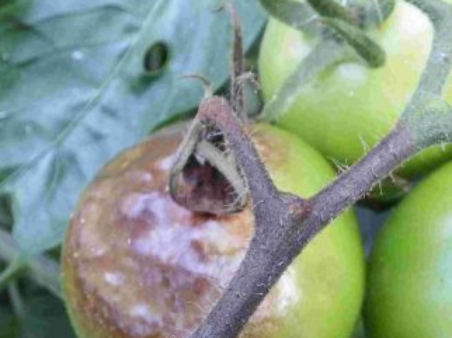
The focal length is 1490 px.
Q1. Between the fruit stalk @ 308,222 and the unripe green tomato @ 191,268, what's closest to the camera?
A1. the fruit stalk

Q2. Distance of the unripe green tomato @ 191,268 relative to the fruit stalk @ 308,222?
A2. 0.057 metres

